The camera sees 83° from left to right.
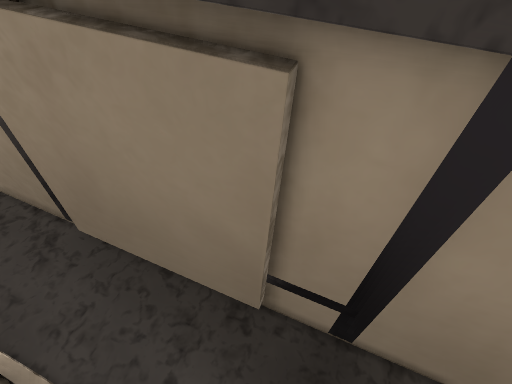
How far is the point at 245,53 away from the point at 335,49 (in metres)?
0.087

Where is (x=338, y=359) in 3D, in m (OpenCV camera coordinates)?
(0.181, 0.366, 0.637)

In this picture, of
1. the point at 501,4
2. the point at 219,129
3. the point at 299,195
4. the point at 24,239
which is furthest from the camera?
the point at 24,239

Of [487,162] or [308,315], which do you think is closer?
[487,162]

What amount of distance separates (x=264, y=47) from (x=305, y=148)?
0.121 m

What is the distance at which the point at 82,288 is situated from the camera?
0.721 meters

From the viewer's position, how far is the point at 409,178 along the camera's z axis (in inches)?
12.63

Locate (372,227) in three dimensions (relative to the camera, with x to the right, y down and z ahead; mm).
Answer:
(157, 48, 393)

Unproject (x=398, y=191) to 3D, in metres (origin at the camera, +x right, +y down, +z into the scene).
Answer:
(0.165, -0.001, 0.338)

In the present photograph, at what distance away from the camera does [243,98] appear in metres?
0.300

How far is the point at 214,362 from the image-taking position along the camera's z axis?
62.3 centimetres

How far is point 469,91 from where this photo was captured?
0.244 m

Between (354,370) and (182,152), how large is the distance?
0.582m

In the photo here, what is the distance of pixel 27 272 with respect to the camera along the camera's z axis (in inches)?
29.27

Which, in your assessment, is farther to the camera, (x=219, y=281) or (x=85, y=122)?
(x=219, y=281)

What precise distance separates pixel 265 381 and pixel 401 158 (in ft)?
1.761

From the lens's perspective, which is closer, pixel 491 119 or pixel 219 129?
pixel 491 119

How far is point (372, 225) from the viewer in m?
0.390

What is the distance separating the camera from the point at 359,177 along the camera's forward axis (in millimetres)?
346

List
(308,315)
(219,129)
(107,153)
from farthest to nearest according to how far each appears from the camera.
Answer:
(308,315)
(107,153)
(219,129)

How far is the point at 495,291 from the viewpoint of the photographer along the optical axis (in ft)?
1.255

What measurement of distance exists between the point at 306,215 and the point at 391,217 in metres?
0.114

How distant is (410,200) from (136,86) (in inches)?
13.81
